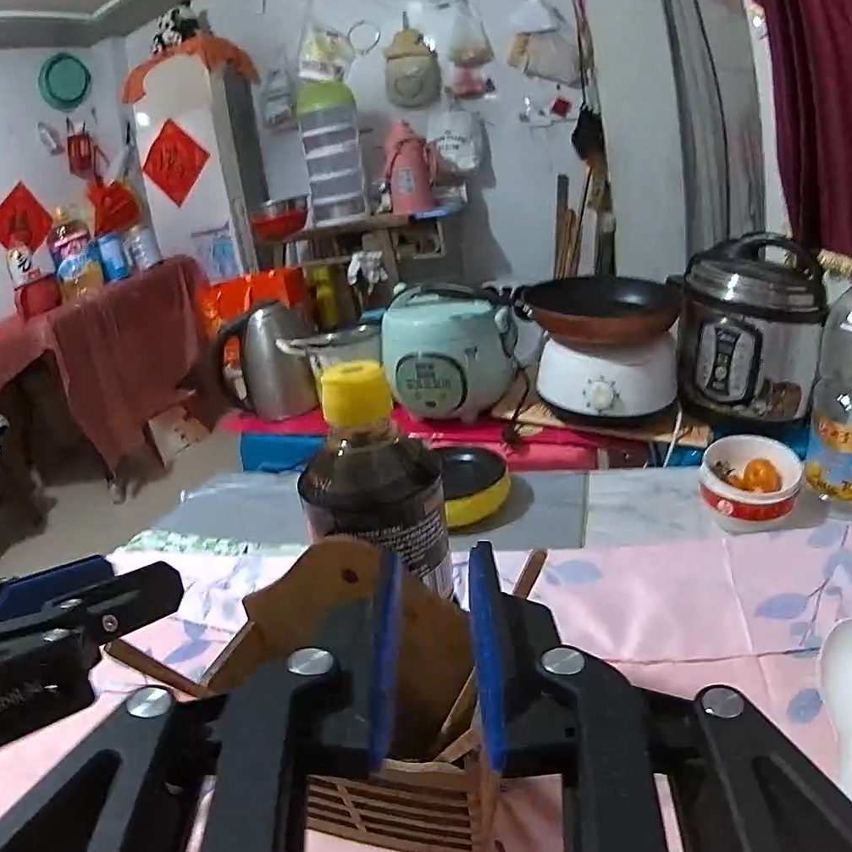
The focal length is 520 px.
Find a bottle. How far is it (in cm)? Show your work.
Location: (373, 485)
Edges: (299, 492), (440, 474)
Size in the image = sqrt((440 - 299)^2 + (492 - 474)^2) = 142 px
Actual size ≈ 7.3 cm
Distance from the camera = focal length * actual size / size in the image = 520 * 7.3 / 142 = 26.7 cm
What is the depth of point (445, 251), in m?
2.036
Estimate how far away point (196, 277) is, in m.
1.978
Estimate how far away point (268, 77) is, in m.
2.029
